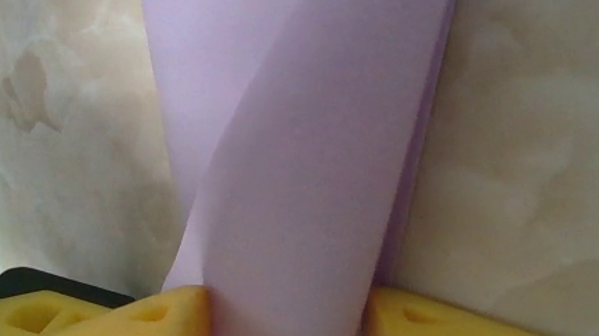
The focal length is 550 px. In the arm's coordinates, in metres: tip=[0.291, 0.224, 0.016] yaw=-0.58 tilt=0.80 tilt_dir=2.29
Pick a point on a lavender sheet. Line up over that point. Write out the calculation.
Lavender sheet: pixel (316, 187)
Spot straight below the gripper: (291, 313)
Error right in the picture ≈ 0.006 m
Error up in the picture ≈ 0.025 m
Picture right, in the arm's axes = (cos(yaw), sin(yaw)) = (cos(-0.58), sin(-0.58)) = (0.836, -0.548)
Picture up, in the arm's axes = (-sin(yaw), cos(yaw)) = (0.548, 0.836)
Move = error right × picture right + error up × picture up = 0.006 × (0.836, -0.548) + 0.025 × (0.548, 0.836) = (0.019, 0.018) m
Goal = tip + move = (0.291, 0.224) + (0.019, 0.018) = (0.310, 0.242) m
Distance to move = √(0.019² + 0.018²) = 0.026 m
Already lined up (within 0.02 m)? 0.026 ≥ 0.02, so no
